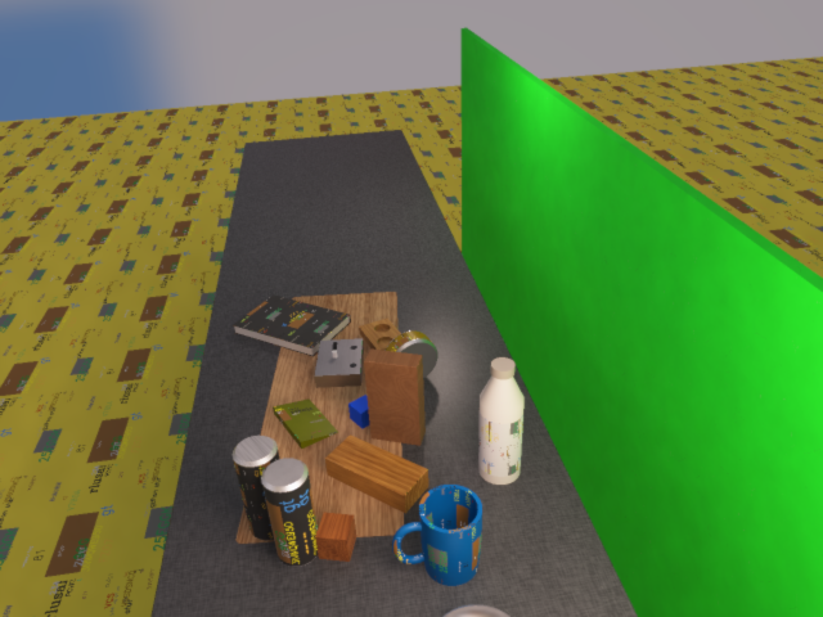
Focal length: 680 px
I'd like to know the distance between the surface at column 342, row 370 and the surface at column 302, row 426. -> 128 mm
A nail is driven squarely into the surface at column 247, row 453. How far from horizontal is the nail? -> 90°
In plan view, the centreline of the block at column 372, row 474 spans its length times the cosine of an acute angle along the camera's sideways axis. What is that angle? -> 34°
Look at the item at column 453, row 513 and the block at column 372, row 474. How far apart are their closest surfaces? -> 60 mm
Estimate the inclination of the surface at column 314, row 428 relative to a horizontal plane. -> 13°
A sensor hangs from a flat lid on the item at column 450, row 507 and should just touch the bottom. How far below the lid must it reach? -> 87 mm
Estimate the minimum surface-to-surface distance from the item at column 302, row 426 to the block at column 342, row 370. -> 29 mm
